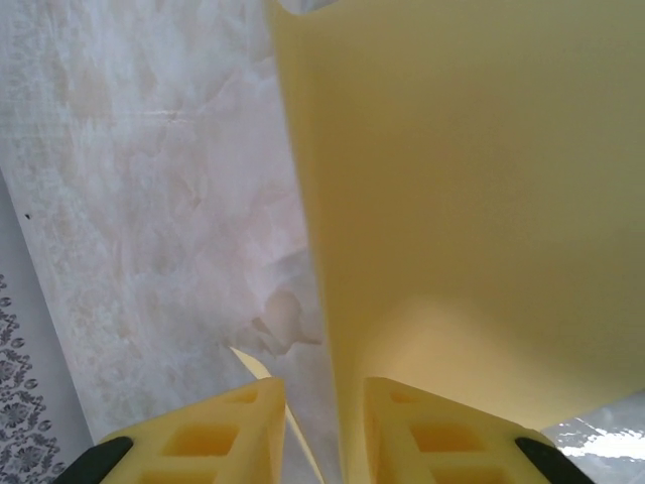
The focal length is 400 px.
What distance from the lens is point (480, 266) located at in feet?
0.348

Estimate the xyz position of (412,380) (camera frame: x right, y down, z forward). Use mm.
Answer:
(29, 44, 129)

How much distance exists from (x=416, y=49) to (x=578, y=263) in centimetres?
6.8

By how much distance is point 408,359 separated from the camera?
0.128m

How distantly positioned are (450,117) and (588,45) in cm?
3.2

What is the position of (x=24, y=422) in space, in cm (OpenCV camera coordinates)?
(-38.0, 22.5, 49.9)

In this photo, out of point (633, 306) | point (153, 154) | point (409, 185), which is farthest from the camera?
point (153, 154)

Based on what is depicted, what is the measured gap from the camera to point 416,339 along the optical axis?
125 millimetres

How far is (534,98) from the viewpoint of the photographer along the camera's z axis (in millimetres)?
89

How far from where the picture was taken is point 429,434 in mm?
71

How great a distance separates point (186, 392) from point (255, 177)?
17.0 centimetres

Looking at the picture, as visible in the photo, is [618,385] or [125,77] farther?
[125,77]

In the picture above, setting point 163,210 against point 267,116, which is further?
point 163,210

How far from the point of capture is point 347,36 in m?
0.119

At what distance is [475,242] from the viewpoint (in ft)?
0.347

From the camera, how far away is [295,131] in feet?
0.464

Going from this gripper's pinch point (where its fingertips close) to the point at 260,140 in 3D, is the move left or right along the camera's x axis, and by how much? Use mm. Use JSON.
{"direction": "left", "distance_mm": 25}

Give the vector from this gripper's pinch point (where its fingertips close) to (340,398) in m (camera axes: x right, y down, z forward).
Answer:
(0.006, 0.025, 0.063)

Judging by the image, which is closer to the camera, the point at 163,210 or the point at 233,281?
the point at 233,281

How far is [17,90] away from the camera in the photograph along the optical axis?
0.386 m

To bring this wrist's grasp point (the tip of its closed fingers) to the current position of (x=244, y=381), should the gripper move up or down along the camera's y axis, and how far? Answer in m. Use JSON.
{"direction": "down", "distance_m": 0.035}

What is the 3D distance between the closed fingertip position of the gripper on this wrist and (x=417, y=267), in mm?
47

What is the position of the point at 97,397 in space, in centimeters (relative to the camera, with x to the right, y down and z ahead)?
(-25.3, 17.0, 44.0)

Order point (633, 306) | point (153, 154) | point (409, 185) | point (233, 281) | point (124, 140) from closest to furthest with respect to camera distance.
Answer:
point (633, 306) < point (409, 185) < point (233, 281) < point (153, 154) < point (124, 140)

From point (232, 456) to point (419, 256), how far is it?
7.8cm

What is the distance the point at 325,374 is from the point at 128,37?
0.657 feet

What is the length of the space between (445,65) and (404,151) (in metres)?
0.025
